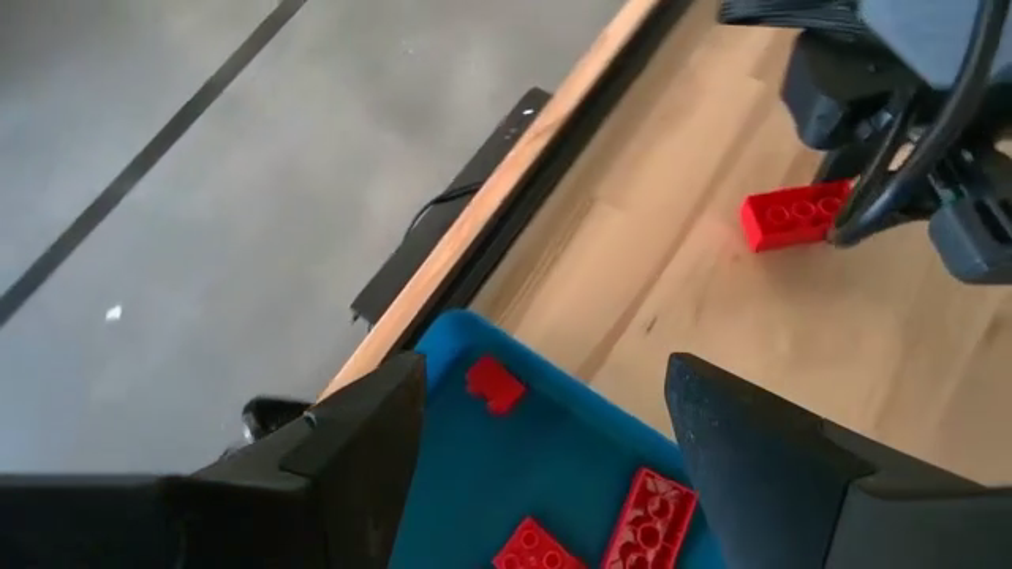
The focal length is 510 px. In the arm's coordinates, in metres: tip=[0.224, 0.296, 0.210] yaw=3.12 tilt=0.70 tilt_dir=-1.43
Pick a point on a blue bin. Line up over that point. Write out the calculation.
Blue bin: at (543, 463)
Going straight down, the gripper lands at: (575, 437)
Offset right in the image ≈ -0.020 m
Offset up in the image ≈ -0.015 m
Image right, in the arm's axes = (cos(yaw), sin(yaw)) = (cos(3.12), sin(3.12)) = (-1.000, 0.022)
Image up, in the arm's axes = (-sin(yaw), cos(yaw)) = (-0.022, -1.000)
Move = offset right * image right + offset up * image up = -0.020 * (-1.000, 0.022) + (-0.015) * (-0.022, -1.000) = (0.020, 0.015) m
New position = tip + move = (0.224, 0.296) + (0.020, 0.015) = (0.244, 0.311) m
Distance to move = sqrt(0.020^2 + 0.015^2) = 0.025 m
Lined up before the move (within 0.02 m)? 0.025 >= 0.02, so no
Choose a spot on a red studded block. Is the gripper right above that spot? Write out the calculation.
Red studded block: at (494, 384)
Going straight down, the gripper lands at: (575, 437)
Offset right in the image ≈ -0.045 m
Offset up in the image ≈ 0.027 m
Image right, in the arm's axes = (cos(yaw), sin(yaw)) = (cos(3.12), sin(3.12)) = (-1.000, 0.022)
Image up, in the arm's axes = (-sin(yaw), cos(yaw)) = (-0.022, -1.000)
Move = offset right * image right + offset up * image up = -0.045 * (-1.000, 0.022) + 0.027 * (-0.022, -1.000) = (0.044, -0.028) m
New position = tip + move = (0.224, 0.296) + (0.044, -0.028) = (0.268, 0.268) m
Distance to move = sqrt(0.044^2 + (-0.028)^2) = 0.052 m
Lined up (within 0.02 m)? 0.052 >= 0.02, so no
